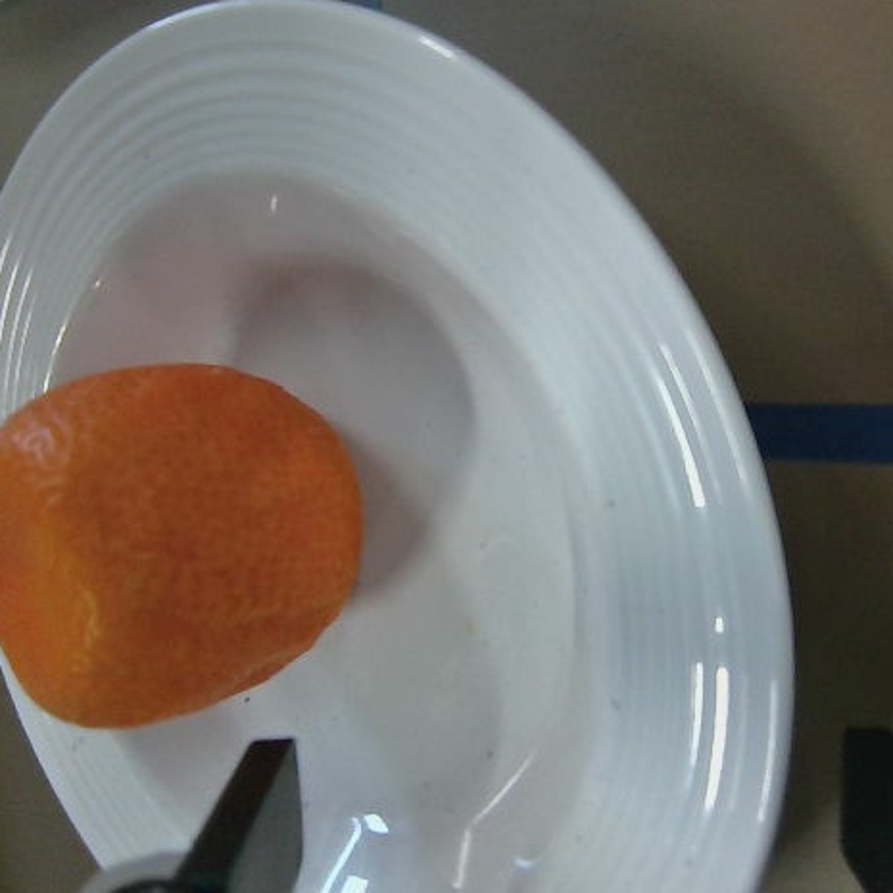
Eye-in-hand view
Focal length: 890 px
Q: In a horizontally flipped, selfie-style version of this photo, is the orange at (164, 527) on the left or right?
A: left B: right
A: B
Q: Is the orange at (164, 527) closer to the right or left edge of the photo?
A: left B: right
A: A
